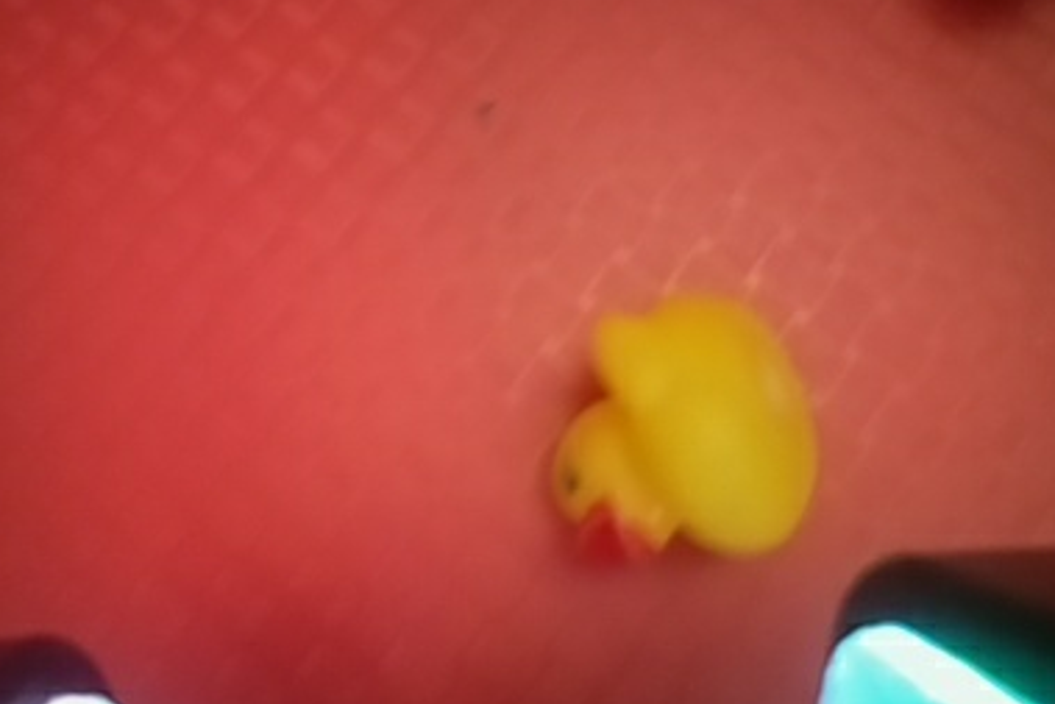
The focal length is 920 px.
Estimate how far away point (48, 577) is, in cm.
12.1
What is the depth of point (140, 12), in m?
0.131
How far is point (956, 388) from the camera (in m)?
0.122
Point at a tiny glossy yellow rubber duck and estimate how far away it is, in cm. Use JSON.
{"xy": [697, 449], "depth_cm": 10.1}
